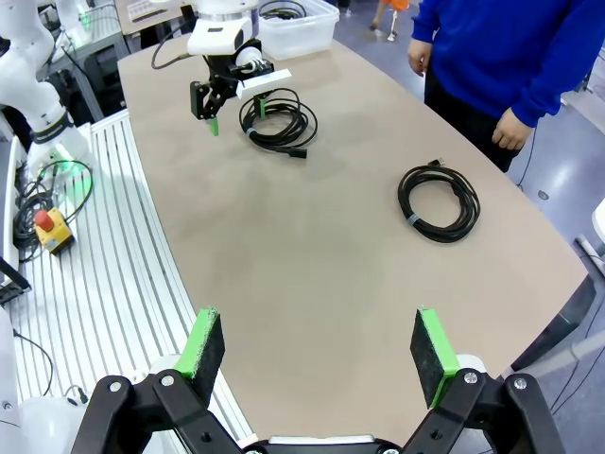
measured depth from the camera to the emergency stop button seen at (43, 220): 59.6 cm
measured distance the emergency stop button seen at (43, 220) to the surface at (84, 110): 181.5 cm
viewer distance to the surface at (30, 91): 57.9 cm
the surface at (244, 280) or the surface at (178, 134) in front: The surface at (244, 280)
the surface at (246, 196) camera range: 55.2 cm
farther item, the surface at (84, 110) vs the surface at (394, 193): The surface at (84, 110)
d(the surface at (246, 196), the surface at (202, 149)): 15.2 cm
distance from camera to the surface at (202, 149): 61.7 cm
